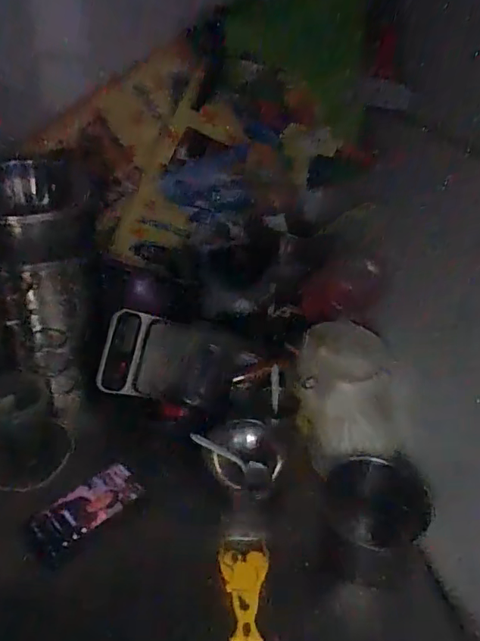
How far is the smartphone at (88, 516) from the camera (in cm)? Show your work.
Opposite edges: (32, 549), (130, 471)
Real size parallel to the image plane: about 16.8 cm
Apparent size = sqrt((130 - 32)^2 + (549 - 471)^2) = 125 px
Focal length: about 500 px
Distance = focal length * real size / apparent size = 500 * 16.8 / 125 = 67.2 cm
